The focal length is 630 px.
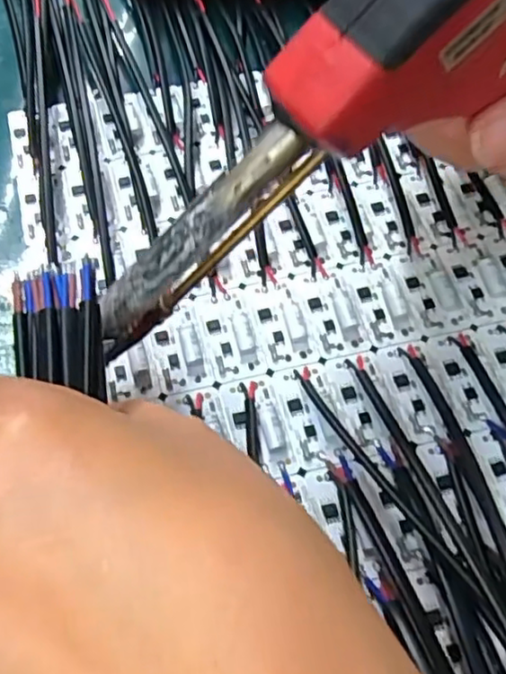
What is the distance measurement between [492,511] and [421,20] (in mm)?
157

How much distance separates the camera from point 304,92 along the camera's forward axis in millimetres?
149

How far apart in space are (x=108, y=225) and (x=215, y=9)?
0.421 feet

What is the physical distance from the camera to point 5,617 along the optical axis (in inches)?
4.53

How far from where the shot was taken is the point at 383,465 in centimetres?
22.9

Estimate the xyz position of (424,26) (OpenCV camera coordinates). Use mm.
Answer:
(38, -70, 140)

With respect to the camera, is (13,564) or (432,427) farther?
(432,427)

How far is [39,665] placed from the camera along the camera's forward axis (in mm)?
114

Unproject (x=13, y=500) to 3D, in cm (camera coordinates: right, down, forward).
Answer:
(-4.4, 3.0, 11.6)

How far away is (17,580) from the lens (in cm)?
11.5

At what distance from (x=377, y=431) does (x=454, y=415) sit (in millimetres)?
29

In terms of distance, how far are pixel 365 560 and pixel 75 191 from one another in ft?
0.556

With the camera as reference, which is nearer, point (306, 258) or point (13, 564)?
point (13, 564)

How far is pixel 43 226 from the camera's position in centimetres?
24.1

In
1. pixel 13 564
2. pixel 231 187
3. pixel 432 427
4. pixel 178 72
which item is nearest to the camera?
pixel 13 564

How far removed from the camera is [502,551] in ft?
0.736

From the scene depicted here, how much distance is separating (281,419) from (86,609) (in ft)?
0.404

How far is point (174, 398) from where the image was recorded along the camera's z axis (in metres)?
0.228

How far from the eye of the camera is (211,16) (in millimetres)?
288

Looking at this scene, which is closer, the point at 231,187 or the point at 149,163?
the point at 231,187

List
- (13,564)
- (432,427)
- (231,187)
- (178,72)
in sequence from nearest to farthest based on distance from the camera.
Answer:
(13,564)
(231,187)
(432,427)
(178,72)

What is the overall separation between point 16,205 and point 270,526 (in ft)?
0.582

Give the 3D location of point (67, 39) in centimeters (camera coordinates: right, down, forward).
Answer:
(-8.4, -13.7, 26.5)
